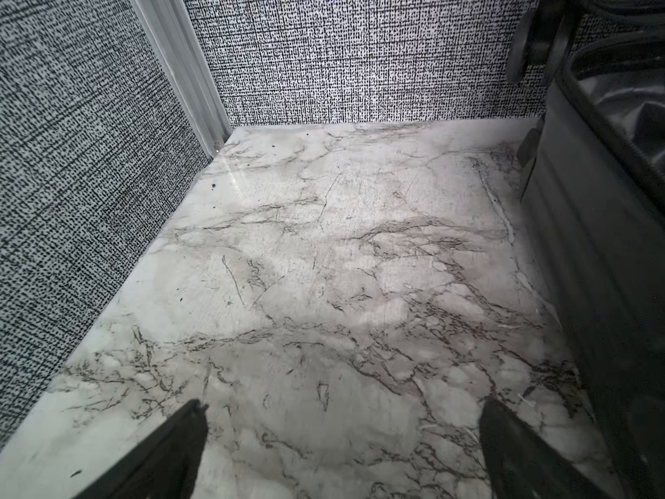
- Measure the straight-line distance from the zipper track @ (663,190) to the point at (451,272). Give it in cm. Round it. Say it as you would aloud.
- Twelve centimetres.
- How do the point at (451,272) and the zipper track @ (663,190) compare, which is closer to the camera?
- The zipper track @ (663,190).
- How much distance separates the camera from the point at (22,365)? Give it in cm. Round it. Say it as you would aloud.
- Twenty-two centimetres.
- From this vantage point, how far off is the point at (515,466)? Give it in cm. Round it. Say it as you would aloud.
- Six centimetres.
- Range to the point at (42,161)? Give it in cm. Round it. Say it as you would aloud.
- Twenty-four centimetres.
